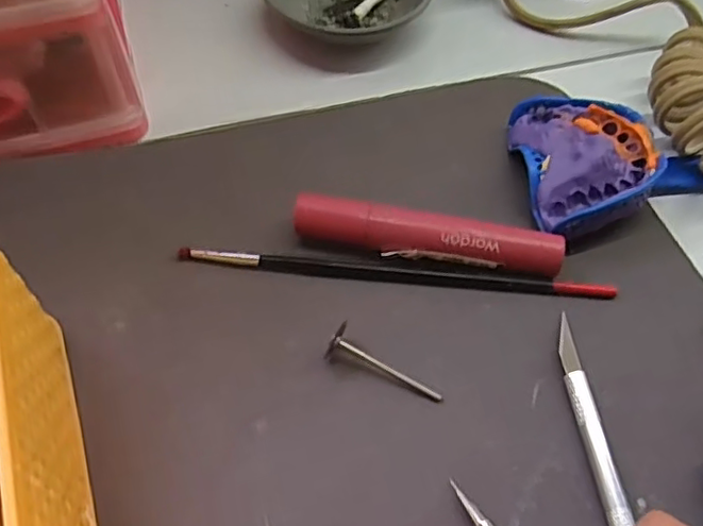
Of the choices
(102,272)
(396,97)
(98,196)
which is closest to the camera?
(102,272)

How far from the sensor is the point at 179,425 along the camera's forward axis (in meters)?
0.221

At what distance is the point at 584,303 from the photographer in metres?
0.247

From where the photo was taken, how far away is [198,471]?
21.2cm

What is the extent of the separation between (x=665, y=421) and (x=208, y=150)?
0.739 feet

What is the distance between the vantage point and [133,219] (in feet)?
0.915

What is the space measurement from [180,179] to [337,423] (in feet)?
0.450

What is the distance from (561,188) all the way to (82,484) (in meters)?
0.203

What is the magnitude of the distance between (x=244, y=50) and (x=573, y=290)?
0.216 meters

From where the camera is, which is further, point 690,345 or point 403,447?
point 690,345

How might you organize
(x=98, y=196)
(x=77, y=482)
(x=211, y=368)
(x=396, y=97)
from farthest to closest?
(x=396, y=97) > (x=98, y=196) > (x=211, y=368) > (x=77, y=482)

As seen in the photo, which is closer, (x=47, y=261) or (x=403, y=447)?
(x=403, y=447)

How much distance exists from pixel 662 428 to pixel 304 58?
0.821 ft

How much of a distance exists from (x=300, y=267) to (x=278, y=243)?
0.047 feet

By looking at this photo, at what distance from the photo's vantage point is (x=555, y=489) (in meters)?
0.203

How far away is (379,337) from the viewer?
238 millimetres

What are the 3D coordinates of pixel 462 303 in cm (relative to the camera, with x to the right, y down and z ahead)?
(4.4, 1.6, 24.8)

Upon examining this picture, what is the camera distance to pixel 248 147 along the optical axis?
1.007 ft

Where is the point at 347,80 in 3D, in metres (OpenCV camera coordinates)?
(-0.001, -0.095, 0.336)

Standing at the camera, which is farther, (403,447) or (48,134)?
(48,134)

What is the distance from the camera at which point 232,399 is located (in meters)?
0.226

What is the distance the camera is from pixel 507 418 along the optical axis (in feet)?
0.712

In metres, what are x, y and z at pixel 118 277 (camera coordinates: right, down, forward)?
(-0.089, 0.006, 0.258)
